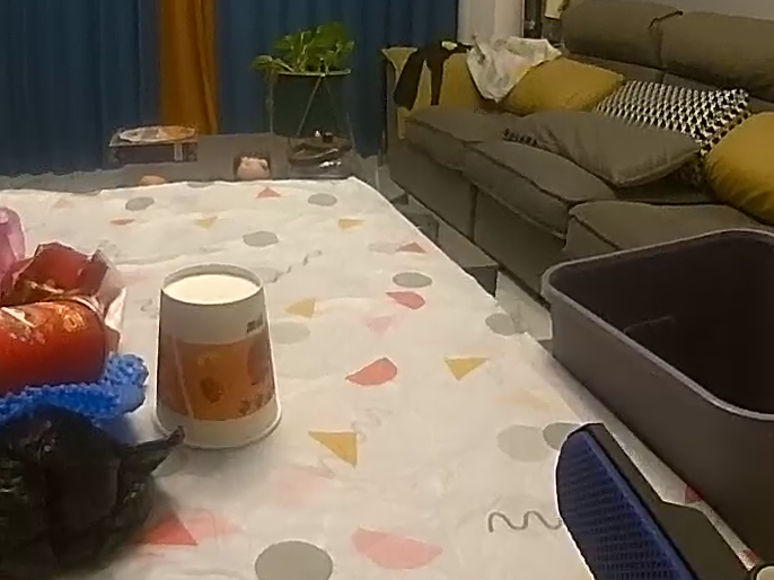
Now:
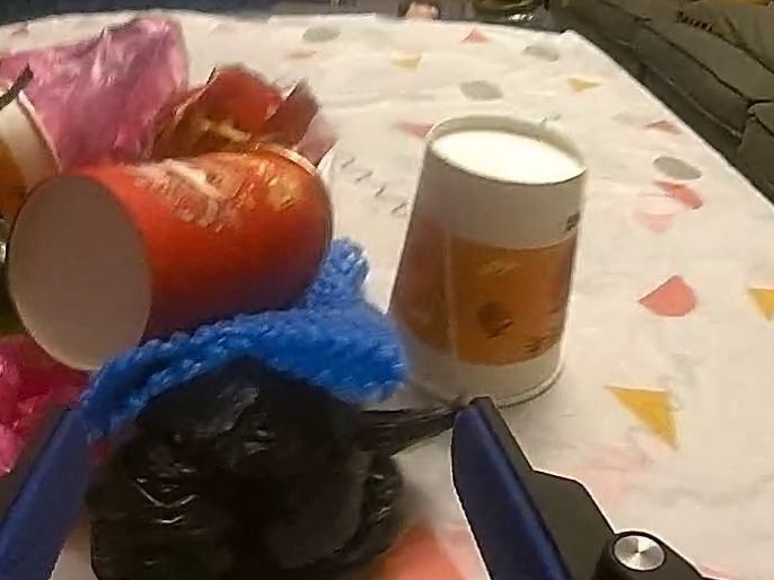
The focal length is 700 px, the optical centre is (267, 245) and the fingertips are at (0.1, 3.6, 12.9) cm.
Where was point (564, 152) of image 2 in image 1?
[251, 285]
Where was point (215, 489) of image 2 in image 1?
[32, 475]
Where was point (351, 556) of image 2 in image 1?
[116, 522]
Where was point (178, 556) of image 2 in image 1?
[14, 517]
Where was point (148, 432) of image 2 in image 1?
out of view
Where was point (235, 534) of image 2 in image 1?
[46, 505]
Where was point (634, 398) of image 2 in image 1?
[329, 438]
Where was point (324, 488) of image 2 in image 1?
[91, 475]
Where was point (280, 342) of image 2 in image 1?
[63, 395]
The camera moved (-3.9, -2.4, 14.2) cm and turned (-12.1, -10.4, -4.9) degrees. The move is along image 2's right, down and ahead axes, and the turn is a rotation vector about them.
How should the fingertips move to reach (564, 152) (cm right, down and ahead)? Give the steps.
Same point in image 1: (251, 285)
Lens distortion: too large to triangulate
Depth by eye ≈ 21.0 cm
Right of the camera ≈ 9.6 cm
Down from the camera ≈ -3.0 cm
Offset = (right, down, depth) - fingertips = (9.6, -3.0, 21.0) - (0.1, 3.6, 12.9) = (9.5, -6.6, 8.1) cm
Is that point where the fingertips would close? no
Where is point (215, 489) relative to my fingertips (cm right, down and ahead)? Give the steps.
Same point in image 1: (32, 475)
Lens distortion: too large to triangulate
Depth by eye ≈ 14.1 cm
Right of the camera ≈ -1.1 cm
Down from the camera ≈ 5.1 cm
Offset = (right, down, depth) - fingertips = (-1.1, 5.1, 14.1) - (0.1, 3.6, 12.9) = (-1.2, 1.5, 1.2) cm
Is that point where the fingertips would close? maybe
